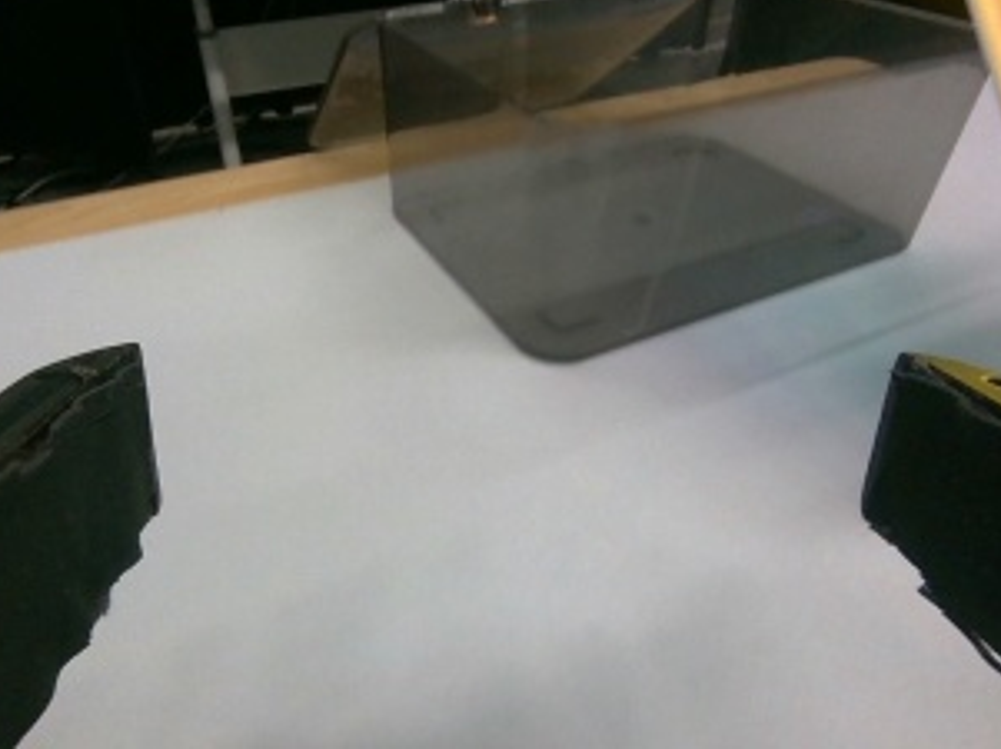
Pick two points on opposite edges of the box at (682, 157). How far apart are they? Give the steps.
True size ≈ 25.7 cm
Opposite edges: (394, 188), (960, 129)
Size in the image = sqrt((960 - 394)^2 + (188 - 129)^2) = 569 px
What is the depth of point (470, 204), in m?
0.299
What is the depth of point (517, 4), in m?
0.374
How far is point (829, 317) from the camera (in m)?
0.314
